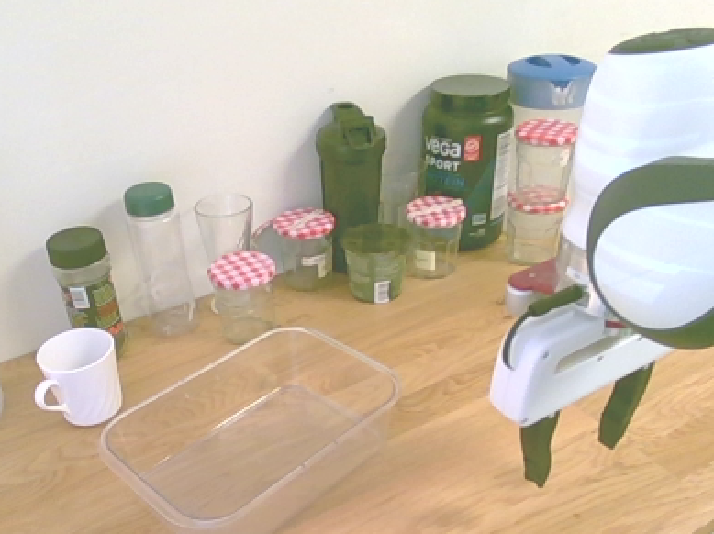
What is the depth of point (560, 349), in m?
0.516
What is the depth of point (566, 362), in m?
0.532
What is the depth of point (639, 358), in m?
0.577
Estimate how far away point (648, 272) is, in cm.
36.6
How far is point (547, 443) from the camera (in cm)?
58.7
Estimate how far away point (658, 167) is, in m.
0.364
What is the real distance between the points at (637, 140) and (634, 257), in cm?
11.2
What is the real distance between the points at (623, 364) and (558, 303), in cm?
10.2
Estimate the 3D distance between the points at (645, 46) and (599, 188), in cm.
8.4
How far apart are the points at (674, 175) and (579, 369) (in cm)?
21.2
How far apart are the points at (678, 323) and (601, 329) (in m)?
0.161
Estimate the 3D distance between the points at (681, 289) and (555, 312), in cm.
15.8
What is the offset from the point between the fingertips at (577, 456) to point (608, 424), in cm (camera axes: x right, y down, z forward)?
3.1, -2.7, 0.8
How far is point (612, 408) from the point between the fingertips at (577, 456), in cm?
5.2
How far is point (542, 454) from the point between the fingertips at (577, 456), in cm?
6.6
